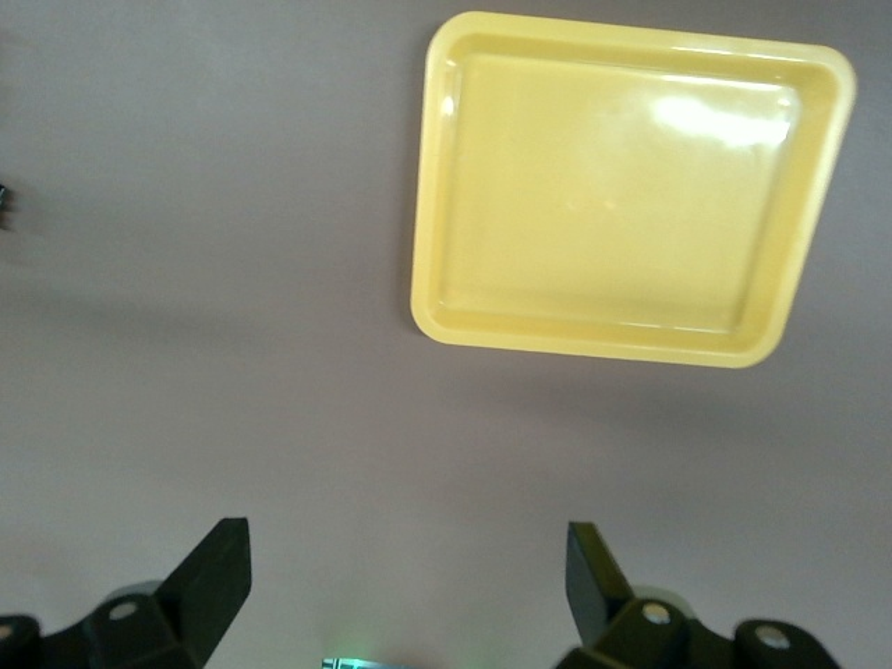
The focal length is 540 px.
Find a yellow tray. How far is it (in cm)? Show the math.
Pixel: (623, 181)
Opposite edges: (420, 173), (819, 211)
Apparent size = √((819 − 420)² + (211 − 173)²) = 401 px
Physical size ≈ 33.2 cm
Distance from the camera = focal length × physical size ÷ apparent size = 540 × 33.2 ÷ 401 = 44.7 cm
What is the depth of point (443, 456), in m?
0.552
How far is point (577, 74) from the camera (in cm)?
43.7
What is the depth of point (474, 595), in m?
0.610
